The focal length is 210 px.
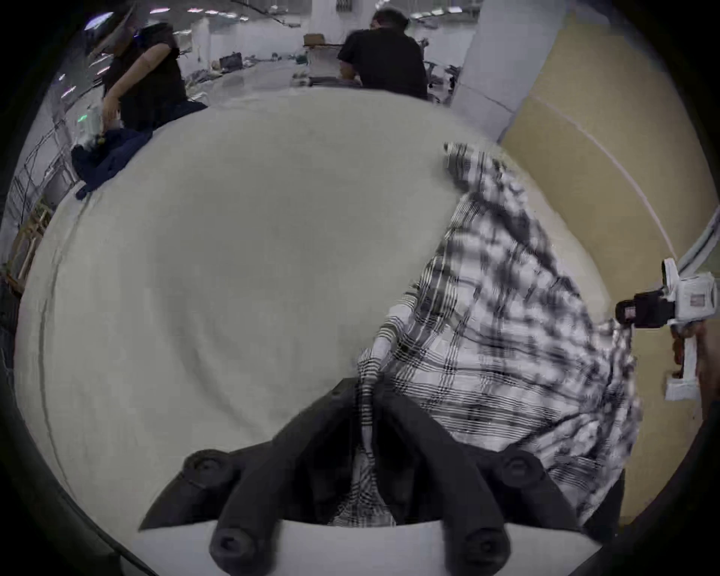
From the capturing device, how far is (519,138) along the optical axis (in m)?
0.650
